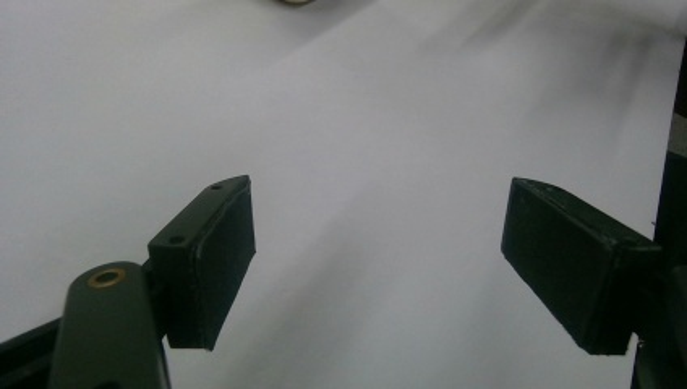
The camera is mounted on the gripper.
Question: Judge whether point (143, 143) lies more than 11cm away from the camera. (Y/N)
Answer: Y

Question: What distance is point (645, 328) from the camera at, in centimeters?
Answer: Roughly 6.6cm from the viewpoint.

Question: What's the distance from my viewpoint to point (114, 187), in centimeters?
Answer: Its depth is about 16.7cm.

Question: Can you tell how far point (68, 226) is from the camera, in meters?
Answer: 0.153m from the camera.

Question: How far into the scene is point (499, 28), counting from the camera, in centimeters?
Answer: Somewhere near 30.4cm.

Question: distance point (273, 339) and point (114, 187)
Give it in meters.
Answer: About 0.105m apart.

